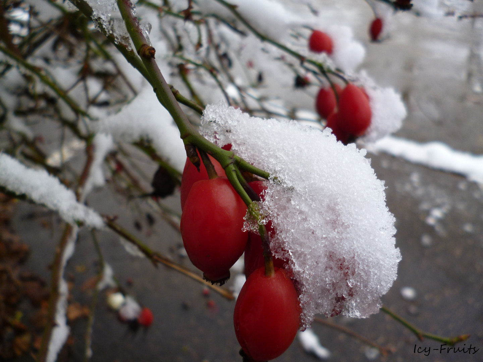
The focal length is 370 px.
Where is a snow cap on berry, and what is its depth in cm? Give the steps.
Location: (319, 210)
Edge pixels: (220, 104), (378, 306)
Size in the image = √((378 - 220)² + (306 - 104)²) = 256 px
Physical size ≈ 4.4 cm
Depth = focal length · physical size / size in the image = 370 · 4.4 / 256 = 6.4 cm
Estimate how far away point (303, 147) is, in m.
0.07
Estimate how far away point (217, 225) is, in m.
0.06
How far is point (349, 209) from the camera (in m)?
0.06
